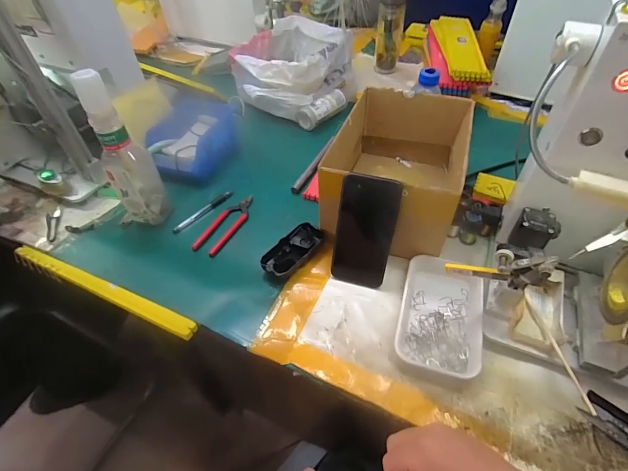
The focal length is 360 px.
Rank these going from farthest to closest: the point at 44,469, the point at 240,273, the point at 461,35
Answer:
1. the point at 44,469
2. the point at 461,35
3. the point at 240,273

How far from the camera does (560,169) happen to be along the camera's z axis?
40.3 cm

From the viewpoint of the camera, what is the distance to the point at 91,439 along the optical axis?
1.222 metres

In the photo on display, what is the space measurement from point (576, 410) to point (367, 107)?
560mm

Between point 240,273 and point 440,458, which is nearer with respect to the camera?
point 440,458

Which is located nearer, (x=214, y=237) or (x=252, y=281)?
(x=252, y=281)

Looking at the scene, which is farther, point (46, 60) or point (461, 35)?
point (461, 35)

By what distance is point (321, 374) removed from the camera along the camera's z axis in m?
0.446

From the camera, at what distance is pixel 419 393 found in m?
0.425

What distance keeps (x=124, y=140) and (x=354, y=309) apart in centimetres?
43.3

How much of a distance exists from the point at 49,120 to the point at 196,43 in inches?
31.49

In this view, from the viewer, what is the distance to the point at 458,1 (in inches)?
84.61

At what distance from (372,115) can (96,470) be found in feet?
4.165

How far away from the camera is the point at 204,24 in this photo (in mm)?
1196

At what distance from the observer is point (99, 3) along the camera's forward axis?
62.3 centimetres

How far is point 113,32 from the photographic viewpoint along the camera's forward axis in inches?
25.91

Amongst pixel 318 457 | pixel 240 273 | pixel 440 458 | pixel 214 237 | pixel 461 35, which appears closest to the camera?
pixel 440 458

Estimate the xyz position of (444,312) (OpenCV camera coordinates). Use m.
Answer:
(0.184, 0.108, 0.496)

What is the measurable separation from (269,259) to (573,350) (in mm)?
422

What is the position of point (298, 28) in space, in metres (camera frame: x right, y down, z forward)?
(-0.040, -0.554, 0.972)

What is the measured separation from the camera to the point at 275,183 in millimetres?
709

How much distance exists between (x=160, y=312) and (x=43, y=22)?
0.523 metres

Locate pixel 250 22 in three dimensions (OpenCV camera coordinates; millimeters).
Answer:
(-187, -635, 1087)
